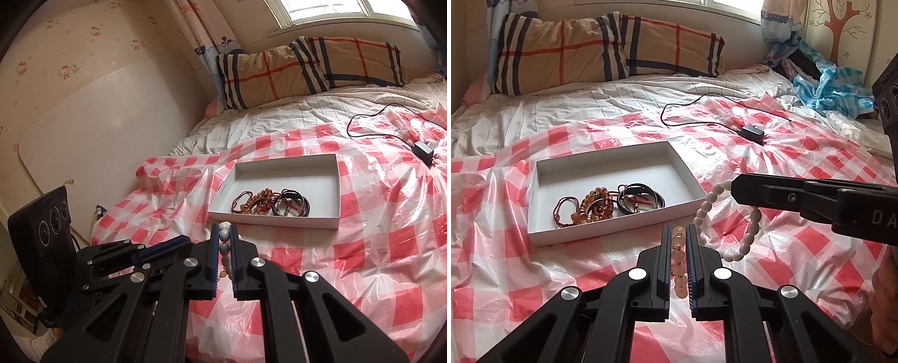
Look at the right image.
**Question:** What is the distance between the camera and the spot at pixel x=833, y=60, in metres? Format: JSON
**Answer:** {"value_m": 1.130}

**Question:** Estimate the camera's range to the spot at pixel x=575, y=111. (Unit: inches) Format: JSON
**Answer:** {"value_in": 26.3}

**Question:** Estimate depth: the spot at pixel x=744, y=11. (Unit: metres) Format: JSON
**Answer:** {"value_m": 1.143}

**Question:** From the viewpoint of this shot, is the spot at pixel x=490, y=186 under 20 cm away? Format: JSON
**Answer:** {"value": false}

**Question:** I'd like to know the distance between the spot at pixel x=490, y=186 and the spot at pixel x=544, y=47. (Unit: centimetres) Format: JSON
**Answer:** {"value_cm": 72.0}

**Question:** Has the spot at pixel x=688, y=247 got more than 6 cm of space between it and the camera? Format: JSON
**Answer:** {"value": true}

